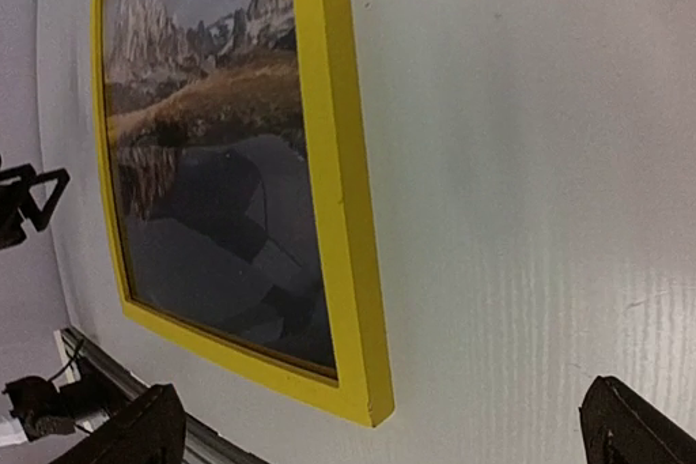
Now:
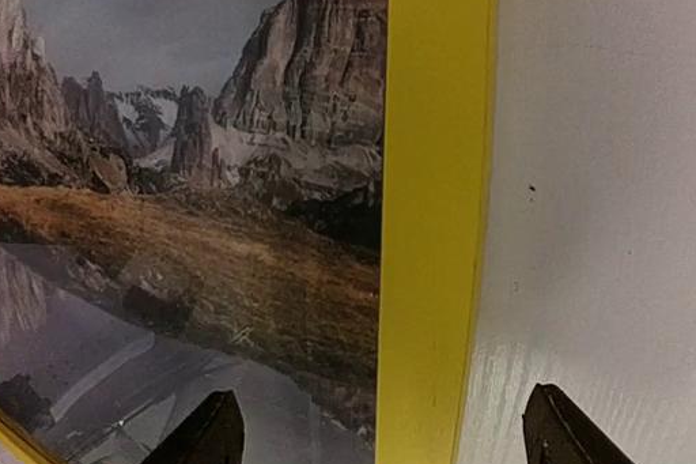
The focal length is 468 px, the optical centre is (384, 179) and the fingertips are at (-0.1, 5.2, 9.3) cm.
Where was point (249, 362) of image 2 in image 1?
[263, 136]
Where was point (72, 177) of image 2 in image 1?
[192, 77]
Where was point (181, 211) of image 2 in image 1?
[237, 67]
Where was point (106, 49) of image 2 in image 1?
[205, 8]
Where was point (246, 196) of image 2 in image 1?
[259, 47]
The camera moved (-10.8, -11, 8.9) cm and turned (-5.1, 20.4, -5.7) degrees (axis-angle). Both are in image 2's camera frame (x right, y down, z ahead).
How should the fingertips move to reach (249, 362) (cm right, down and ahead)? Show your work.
Match in image 1: (263, 136)
Lens distortion: significant, but it mostly cancels in the depth
Corrected for the turn = (263, 136) rotated by (5.1, -20.4, 5.7) degrees = (63, 58)
Parallax in y = 58 - 362 = -304 px
Pixels from centre = 58 - 179 = -121 px
Depth = (focal length * move down - pixels from centre * move ahead) / parallax = (468 * (-11) - (-121) * 8.9) / (-304) = (-5148 - (-1076.9)) / (-304) = -4071.1 / (-304) = 13.4 cm
Right of the camera ≈ -4.2 cm
Down from the camera ≈ 5.7 cm
From the fingertips = (right, down, depth) - fingertips = (-4.2, 5.7, 13.4) - (-0.1, 5.2, 9.3) = (-4.1, 0.5, 4.1) cm
Between the fingers? no
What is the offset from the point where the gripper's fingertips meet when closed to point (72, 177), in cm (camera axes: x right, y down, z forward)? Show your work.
Match in image 1: (192, 77)
Lens distortion: too large to triangulate
Depth ≈ 13.4 cm
Right of the camera ≈ -10.5 cm
Down from the camera ≈ -0.1 cm
From the fingertips = (right, down, depth) - fingertips = (-10.5, -0.1, 13.4) - (-0.1, 5.2, 9.3) = (-10.4, -5.3, 4.1) cm
Between the fingers? no
